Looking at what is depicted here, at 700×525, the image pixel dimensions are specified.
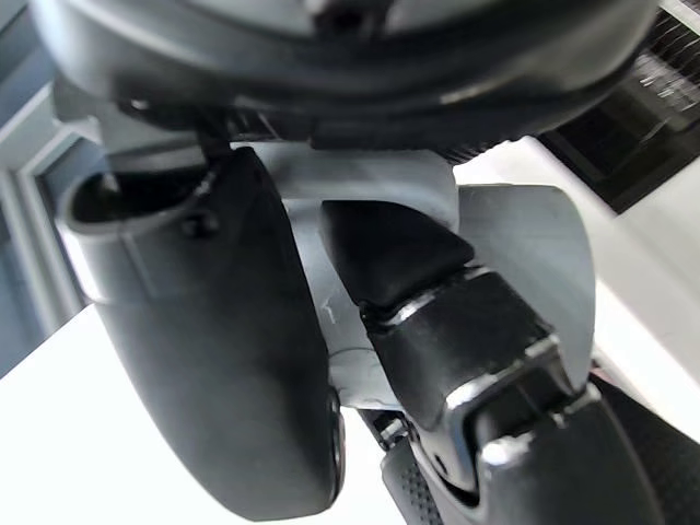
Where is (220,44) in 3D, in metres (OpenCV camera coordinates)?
(-0.017, -0.028, 0.041)

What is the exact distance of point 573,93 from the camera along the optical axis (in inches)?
1.99

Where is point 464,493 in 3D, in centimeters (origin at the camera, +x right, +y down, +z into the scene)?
(2.2, 4.5, 6.6)

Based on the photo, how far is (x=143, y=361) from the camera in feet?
0.186

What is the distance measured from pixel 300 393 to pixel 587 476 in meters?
0.053

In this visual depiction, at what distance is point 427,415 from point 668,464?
0.048 metres

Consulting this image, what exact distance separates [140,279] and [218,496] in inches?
2.13

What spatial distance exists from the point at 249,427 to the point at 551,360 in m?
0.058

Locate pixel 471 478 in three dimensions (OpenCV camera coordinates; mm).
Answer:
(21, 38, 61)

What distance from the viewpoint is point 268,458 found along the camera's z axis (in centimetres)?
7.1

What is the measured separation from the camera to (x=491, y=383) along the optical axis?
56 mm

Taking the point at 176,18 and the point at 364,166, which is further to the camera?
the point at 364,166

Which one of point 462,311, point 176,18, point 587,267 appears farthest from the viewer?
point 587,267

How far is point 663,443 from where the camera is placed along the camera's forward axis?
2.59 inches

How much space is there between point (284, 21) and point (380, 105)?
0.016m

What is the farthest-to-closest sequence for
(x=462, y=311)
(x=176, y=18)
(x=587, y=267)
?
1. (x=587, y=267)
2. (x=462, y=311)
3. (x=176, y=18)

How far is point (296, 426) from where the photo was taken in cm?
6.9

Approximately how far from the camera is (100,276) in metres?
0.050

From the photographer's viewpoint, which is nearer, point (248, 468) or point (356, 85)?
point (356, 85)

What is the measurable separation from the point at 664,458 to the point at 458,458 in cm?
4.1

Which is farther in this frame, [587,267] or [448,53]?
[587,267]

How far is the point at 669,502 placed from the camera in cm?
6.8

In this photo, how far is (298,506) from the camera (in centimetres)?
7.9
